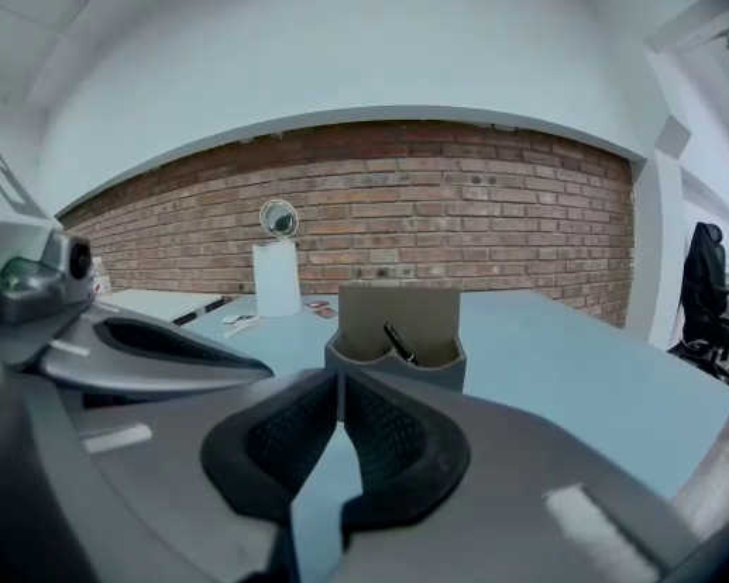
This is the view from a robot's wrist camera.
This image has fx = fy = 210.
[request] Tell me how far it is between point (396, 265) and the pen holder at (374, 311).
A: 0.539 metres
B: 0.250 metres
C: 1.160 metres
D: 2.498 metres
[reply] A
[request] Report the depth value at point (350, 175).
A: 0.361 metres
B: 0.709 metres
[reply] B
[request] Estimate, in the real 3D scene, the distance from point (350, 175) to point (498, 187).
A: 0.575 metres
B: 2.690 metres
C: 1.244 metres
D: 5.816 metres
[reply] A
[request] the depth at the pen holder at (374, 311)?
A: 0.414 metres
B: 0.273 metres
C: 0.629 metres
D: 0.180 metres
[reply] B
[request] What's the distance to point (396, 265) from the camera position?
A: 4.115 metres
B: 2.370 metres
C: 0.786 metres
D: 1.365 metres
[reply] C
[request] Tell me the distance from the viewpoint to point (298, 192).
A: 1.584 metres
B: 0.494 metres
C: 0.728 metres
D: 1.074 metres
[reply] C
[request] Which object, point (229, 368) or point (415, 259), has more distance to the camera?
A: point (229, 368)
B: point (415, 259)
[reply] B
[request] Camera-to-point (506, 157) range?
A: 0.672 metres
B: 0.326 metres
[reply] A
